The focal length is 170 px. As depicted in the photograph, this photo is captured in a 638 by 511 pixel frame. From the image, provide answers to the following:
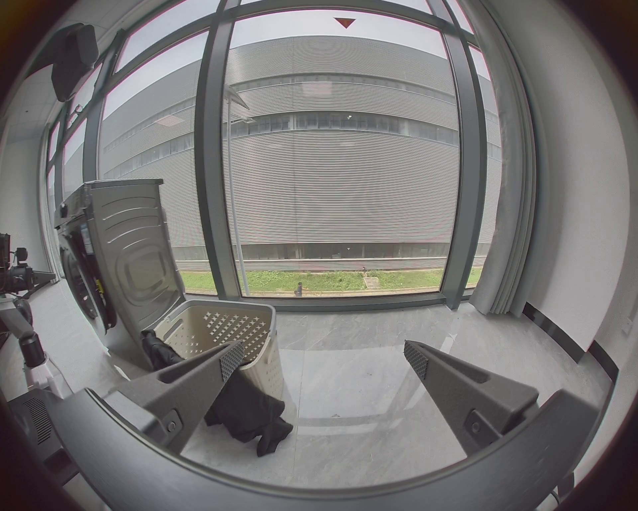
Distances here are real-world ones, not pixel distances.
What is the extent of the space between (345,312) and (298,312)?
288 mm

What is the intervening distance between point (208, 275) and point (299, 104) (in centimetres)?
117.5

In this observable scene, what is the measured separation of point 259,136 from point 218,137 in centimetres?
23.5

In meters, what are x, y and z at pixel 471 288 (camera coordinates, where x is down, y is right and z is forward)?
(0.263, 1.202, 1.084)

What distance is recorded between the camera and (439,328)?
0.836 metres

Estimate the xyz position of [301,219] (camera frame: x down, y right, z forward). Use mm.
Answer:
(-200, -100, 940)

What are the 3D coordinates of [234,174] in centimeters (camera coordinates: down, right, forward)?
(-45.1, -47.1, 84.2)

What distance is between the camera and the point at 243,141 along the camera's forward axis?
0.778 metres

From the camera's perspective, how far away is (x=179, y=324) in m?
0.482

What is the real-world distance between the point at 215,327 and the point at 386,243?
968mm

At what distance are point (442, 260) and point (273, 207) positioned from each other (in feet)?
3.738

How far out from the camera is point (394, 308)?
3.446 feet

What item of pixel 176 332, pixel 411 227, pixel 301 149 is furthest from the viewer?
pixel 411 227

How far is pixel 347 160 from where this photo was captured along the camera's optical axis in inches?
32.59

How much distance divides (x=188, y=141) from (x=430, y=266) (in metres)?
1.733

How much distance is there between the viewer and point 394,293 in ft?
3.655

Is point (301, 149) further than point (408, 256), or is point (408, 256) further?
point (408, 256)

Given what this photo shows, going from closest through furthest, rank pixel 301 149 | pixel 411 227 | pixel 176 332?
pixel 176 332
pixel 301 149
pixel 411 227

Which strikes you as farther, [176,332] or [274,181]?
[274,181]

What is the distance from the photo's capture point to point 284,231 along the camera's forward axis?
96.1 centimetres

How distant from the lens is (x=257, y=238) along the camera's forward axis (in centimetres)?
97.3

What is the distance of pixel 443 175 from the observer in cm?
84.1

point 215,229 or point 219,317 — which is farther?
point 215,229
